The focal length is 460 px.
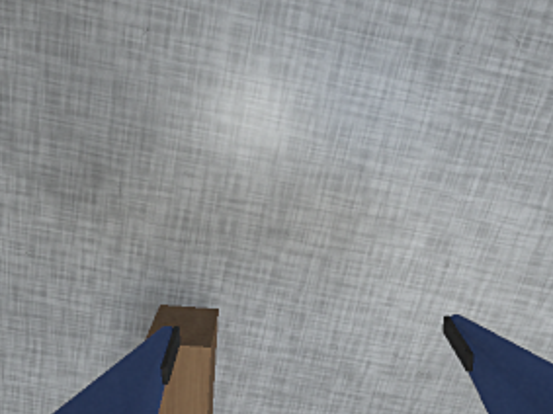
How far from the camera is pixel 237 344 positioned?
0.765 ft

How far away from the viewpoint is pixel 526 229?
214 millimetres

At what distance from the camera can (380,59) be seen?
0.19 m

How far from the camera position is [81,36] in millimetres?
184

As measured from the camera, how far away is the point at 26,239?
0.699 feet

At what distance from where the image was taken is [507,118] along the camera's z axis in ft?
0.65

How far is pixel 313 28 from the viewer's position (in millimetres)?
184
